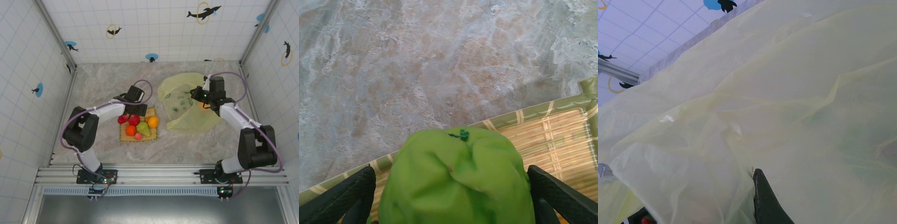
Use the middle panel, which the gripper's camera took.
The soft green apple at 458,182 and the surface at 452,62: which is further from the camera? -> surface at 452,62
What's the distance from my viewpoint to the surface at 370,50 (inches)? Round it. Digits only. -> 5
What depth would a depth sensor at the camera report for the surface at 522,37 (inches)? Round it. Digits only. -> 5
Let me know the depth of the surface at 388,114. Give it in inches. Round it. Digits only. -> 5
From this vantage point, how far off is the surface at 349,39 (inches)? Round it. Digits only. -> 5
Say the depth of the surface at 557,84. Give it in inches. Round it. Digits only. -> 5
Let me know the depth of the surface at 519,79. Give it in inches. Round it. Digits only. -> 5
